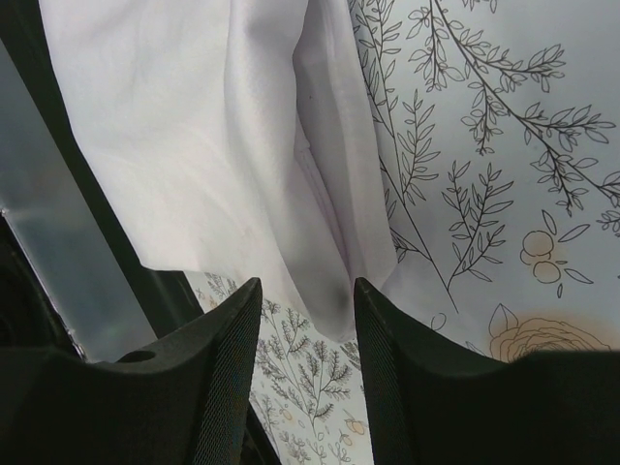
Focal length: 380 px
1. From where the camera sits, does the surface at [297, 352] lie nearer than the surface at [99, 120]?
Nope
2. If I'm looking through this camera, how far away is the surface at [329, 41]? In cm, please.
14.5 centimetres
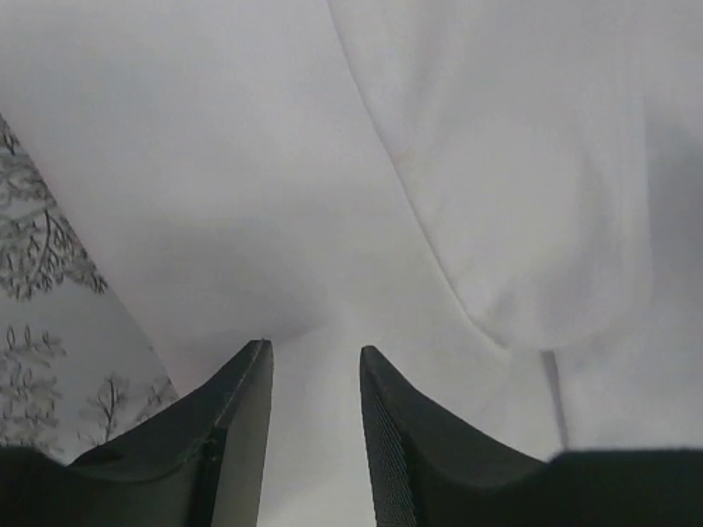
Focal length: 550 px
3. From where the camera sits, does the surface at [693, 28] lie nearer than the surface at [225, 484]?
Nope
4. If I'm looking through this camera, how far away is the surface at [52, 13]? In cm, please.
12.3 centimetres
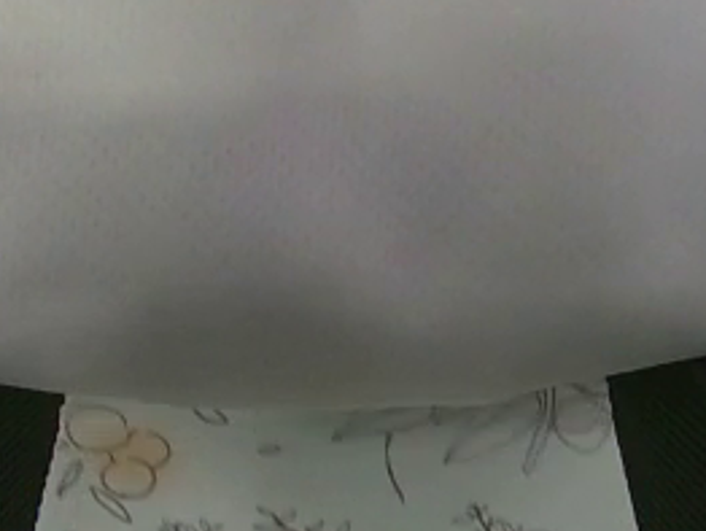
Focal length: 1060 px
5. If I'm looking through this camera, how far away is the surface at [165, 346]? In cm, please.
13.1 centimetres
